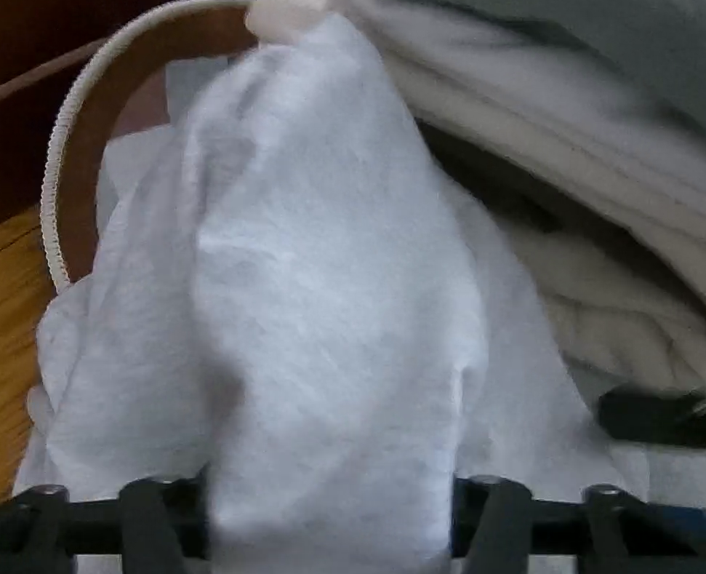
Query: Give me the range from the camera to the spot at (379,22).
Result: It's about 20.1 cm away.
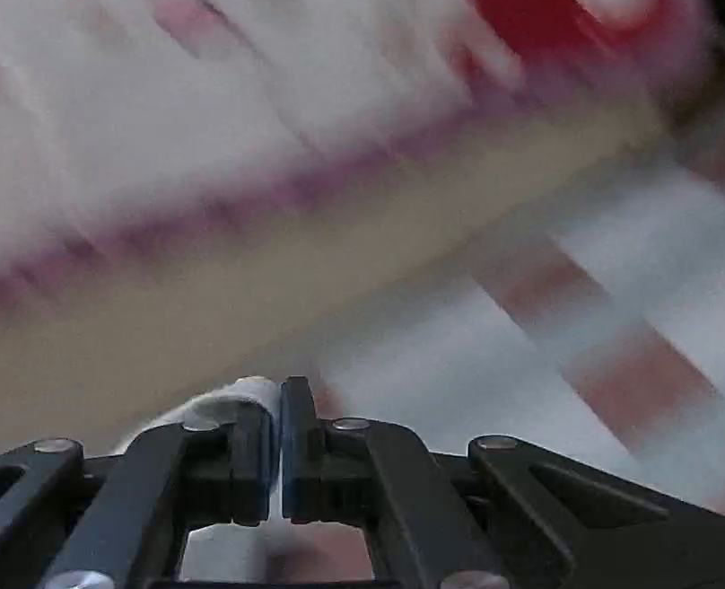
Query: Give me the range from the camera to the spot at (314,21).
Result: It's about 37.2 cm away.
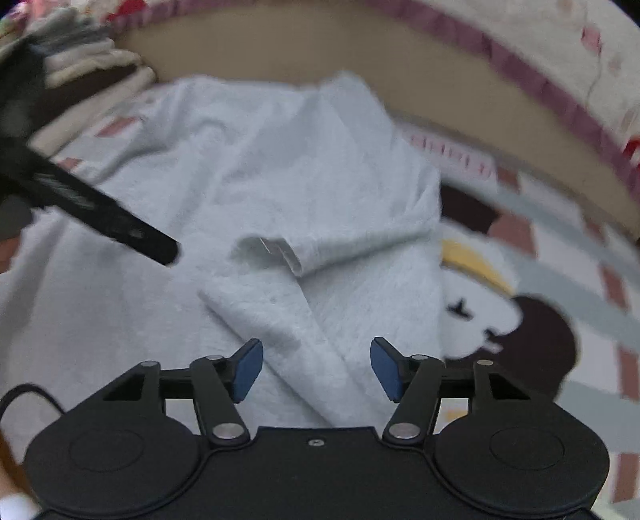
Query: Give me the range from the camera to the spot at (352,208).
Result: It's about 26.0 cm away.
